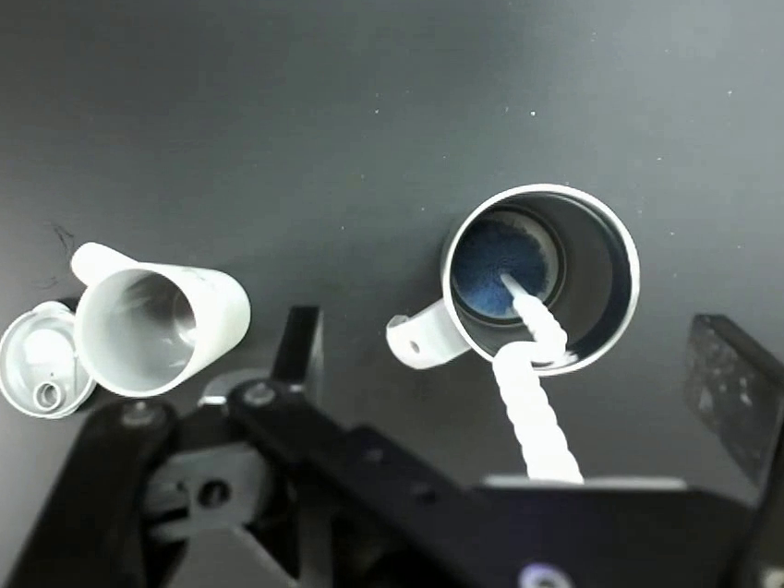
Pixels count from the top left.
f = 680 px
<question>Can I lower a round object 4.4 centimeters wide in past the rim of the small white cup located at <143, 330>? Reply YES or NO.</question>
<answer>YES</answer>
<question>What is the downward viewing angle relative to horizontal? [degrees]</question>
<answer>83</answer>
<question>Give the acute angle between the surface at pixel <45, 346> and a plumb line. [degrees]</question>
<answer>87</answer>
